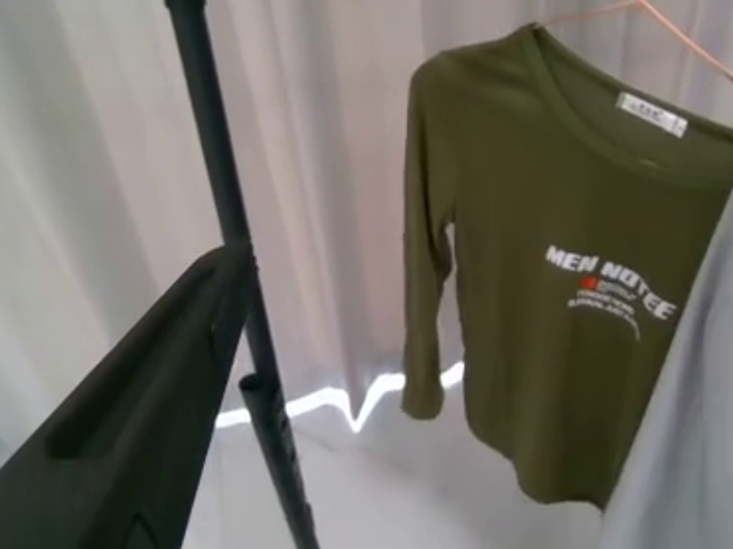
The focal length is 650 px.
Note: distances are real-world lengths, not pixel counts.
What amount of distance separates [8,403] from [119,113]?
68.8 centimetres

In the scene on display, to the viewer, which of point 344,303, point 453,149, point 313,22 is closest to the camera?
point 453,149

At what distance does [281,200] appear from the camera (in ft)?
4.246

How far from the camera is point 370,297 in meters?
1.459

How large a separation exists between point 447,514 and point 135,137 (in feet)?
3.076

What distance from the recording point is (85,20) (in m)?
1.042

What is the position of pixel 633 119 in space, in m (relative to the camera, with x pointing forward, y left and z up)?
(0.517, -0.225, 0.131)

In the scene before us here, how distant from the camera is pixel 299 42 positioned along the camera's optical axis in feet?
3.680

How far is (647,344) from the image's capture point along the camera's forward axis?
599mm

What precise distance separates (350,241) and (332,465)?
0.501 m

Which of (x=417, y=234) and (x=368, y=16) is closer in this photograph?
(x=417, y=234)

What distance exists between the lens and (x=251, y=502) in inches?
54.96

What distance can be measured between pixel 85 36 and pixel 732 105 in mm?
1292

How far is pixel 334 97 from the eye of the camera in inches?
46.98

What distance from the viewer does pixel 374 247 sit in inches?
54.91

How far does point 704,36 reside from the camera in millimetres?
1235

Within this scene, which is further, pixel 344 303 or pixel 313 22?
pixel 344 303

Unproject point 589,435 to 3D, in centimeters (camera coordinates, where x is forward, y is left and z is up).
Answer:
(73.4, -26.5, -19.1)

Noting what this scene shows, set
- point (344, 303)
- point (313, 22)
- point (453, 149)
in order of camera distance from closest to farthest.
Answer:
point (453, 149)
point (313, 22)
point (344, 303)

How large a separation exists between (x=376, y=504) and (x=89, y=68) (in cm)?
97.3

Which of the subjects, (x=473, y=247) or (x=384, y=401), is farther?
(x=384, y=401)

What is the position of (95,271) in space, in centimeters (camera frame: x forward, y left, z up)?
(124.7, 48.8, 0.5)

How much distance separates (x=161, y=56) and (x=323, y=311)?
60.4 cm
